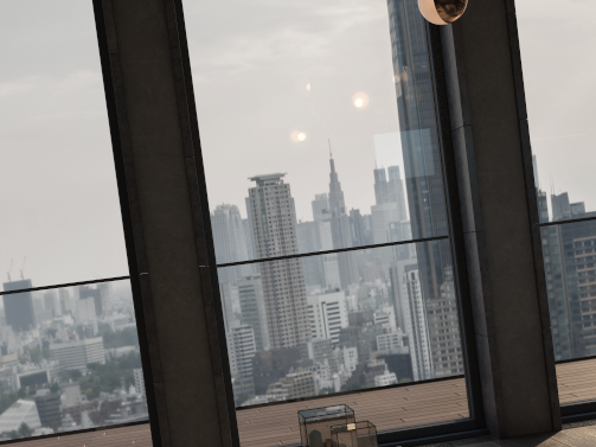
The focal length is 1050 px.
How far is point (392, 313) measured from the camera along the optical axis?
6.19m

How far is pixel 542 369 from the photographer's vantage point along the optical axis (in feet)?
19.8

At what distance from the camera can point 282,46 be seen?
6.18 metres

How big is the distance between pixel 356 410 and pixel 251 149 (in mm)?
1650

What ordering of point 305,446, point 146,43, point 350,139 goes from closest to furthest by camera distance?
point 305,446 → point 146,43 → point 350,139

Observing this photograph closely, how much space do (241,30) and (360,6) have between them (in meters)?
0.72

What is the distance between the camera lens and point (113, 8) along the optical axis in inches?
228

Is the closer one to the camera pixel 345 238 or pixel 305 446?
pixel 305 446

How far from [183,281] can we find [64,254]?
2.40 feet

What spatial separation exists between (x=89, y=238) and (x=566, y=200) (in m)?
2.85

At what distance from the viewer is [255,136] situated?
614 centimetres

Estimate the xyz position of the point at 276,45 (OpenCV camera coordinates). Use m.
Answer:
(-0.12, -1.02, 6.17)

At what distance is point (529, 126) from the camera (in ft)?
20.8

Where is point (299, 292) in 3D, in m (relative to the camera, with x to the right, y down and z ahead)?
(0.01, 0.41, 6.13)

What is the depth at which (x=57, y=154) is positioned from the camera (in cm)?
598

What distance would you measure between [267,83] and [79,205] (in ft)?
4.22

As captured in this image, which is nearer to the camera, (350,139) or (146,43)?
(146,43)

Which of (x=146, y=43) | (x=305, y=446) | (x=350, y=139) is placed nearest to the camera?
(x=305, y=446)

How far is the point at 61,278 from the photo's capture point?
5950 millimetres

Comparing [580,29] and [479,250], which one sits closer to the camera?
[479,250]

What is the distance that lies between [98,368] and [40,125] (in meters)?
1.41

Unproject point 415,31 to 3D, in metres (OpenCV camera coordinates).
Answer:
(0.69, -1.12, 6.29)

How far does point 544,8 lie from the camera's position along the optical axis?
6397 mm
